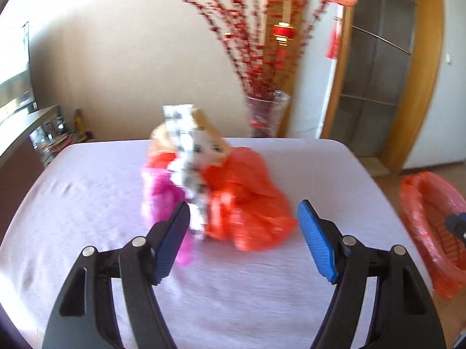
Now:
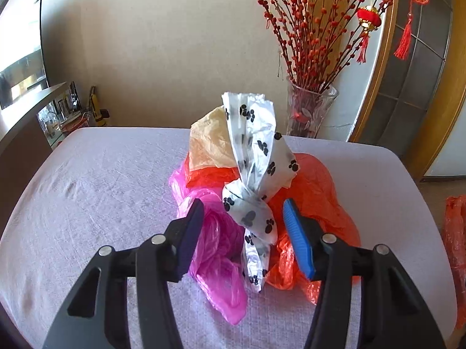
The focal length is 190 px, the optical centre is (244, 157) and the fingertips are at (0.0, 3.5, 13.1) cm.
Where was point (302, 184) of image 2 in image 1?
[237, 167]
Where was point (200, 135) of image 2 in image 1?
[157, 135]
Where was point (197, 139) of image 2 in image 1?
[156, 138]
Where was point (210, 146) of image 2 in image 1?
[163, 142]
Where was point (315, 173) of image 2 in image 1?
[250, 160]
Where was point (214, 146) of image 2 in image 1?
[165, 141]
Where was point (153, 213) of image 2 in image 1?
[132, 198]
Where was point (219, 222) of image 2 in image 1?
[172, 191]
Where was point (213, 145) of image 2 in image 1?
[165, 140]
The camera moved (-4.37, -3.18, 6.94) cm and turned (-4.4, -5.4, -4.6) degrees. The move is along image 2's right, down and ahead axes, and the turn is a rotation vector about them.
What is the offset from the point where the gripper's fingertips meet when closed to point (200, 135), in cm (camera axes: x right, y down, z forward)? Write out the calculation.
In image 1: (157, 135)
Lens distortion: too large to triangulate
Estimated depth ≈ 14.5 cm
Right of the camera = (x - centre x) × depth / focal length = (200 - 244) × 14.5 / 190 = -3.4 cm
Down from the camera = (y - centre y) × depth / focal length = (135 - 157) × 14.5 / 190 = -1.7 cm
Offset = (right, down, depth) - fingertips = (-3.4, -1.7, 14.5) - (0.0, 3.5, 13.1) = (-3.4, -5.2, 1.4) cm
Between the fingers? no
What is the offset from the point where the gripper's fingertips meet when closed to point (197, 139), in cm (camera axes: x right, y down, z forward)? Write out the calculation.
In image 1: (156, 138)
Lens distortion: too large to triangulate
Estimated depth ≈ 14.3 cm
Right of the camera = (x - centre x) × depth / focal length = (197 - 244) × 14.3 / 190 = -3.5 cm
Down from the camera = (y - centre y) × depth / focal length = (139 - 157) × 14.3 / 190 = -1.4 cm
Offset = (right, down, depth) - fingertips = (-3.5, -1.4, 14.3) - (0.0, 3.5, 13.1) = (-3.5, -4.9, 1.2) cm
Between the fingers? no
